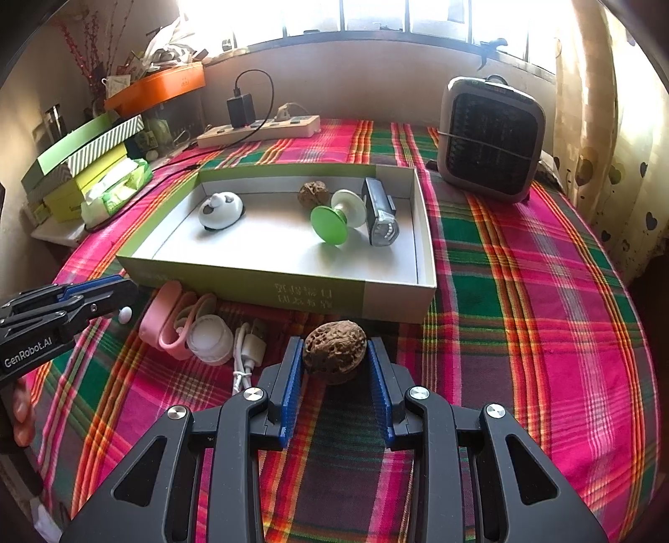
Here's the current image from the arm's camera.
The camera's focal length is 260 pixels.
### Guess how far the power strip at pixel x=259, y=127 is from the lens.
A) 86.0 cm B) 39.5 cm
B) 39.5 cm

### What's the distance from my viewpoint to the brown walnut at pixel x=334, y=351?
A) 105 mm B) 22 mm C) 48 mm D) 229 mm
A) 105 mm

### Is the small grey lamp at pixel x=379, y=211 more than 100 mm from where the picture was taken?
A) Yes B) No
A) Yes

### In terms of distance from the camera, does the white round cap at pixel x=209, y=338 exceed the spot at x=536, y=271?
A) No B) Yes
A) No

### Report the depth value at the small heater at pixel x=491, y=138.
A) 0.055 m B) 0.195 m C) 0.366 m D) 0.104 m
B) 0.195 m

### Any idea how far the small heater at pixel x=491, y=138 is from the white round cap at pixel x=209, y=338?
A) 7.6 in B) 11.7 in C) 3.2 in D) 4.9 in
B) 11.7 in

